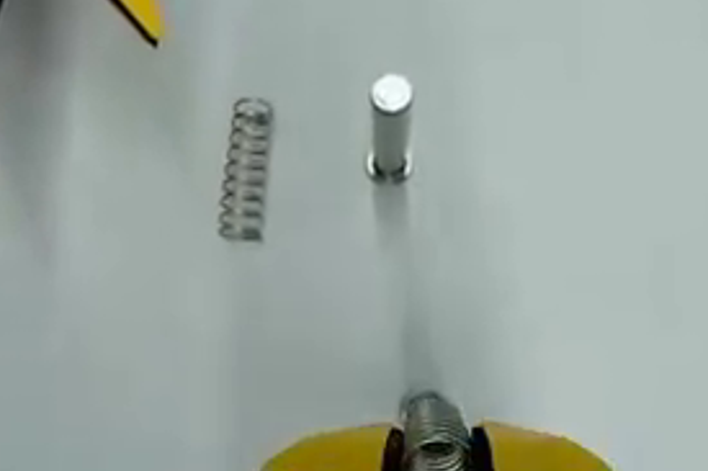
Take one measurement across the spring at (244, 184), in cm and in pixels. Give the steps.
Physical span: about 5.4 cm
Edge pixels: (239, 241), (253, 97)
Span in the image = sqrt((253 - 239)^2 + (241 - 97)^2) = 145 px
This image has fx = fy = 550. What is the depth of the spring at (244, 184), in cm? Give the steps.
Distance from the camera = focal length * physical span / span in the image = 550 * 5.4 / 145 = 20.5 cm
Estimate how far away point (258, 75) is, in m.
0.213
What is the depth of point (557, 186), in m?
0.204
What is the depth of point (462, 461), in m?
0.113
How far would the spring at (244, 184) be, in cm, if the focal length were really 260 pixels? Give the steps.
Distance from the camera = focal length * physical span / span in the image = 260 * 5.4 / 145 = 9.7 cm
